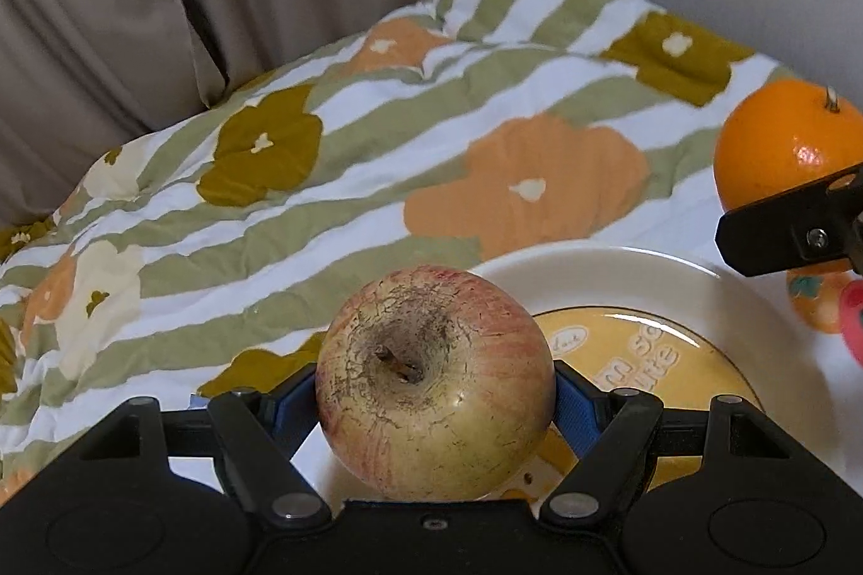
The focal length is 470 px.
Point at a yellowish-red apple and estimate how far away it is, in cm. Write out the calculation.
Location: (433, 371)
Edge pixels: (315, 383), (554, 383)
Apparent size = 554 - 315 = 239 px
Real size ≈ 6.4 cm
Depth = focal length · real size / apparent size = 470 · 6.4 / 239 = 12.6 cm
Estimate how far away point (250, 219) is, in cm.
66.4
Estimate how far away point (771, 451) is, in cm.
7.0
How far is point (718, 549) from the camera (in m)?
0.04
